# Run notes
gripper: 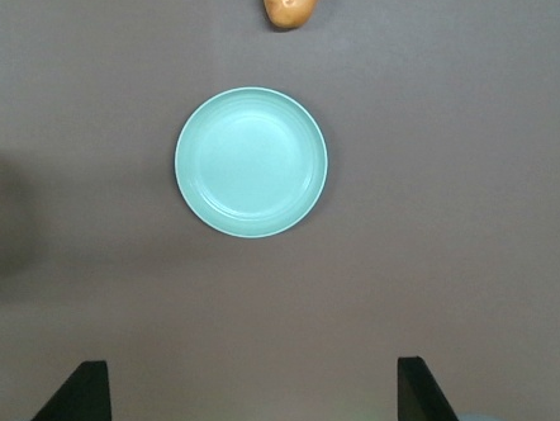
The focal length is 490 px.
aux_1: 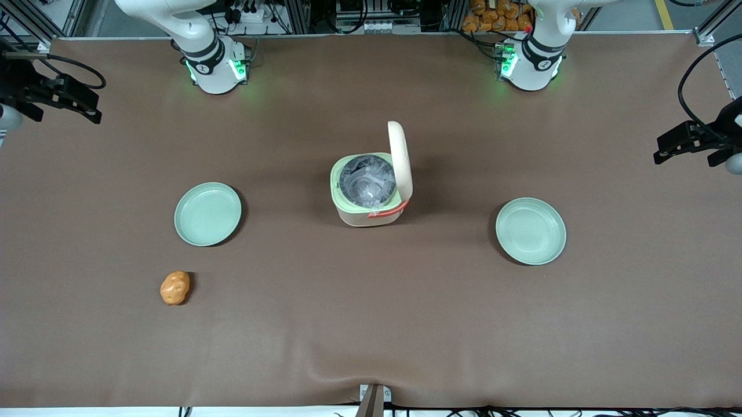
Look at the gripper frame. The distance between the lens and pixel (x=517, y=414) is 77.8 centimeters.
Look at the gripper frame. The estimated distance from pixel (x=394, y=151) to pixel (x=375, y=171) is 3.8 centimeters.
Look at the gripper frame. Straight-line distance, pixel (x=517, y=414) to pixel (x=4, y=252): 80.5 centimeters.
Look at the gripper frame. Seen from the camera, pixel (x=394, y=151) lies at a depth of 66.5 centimeters.
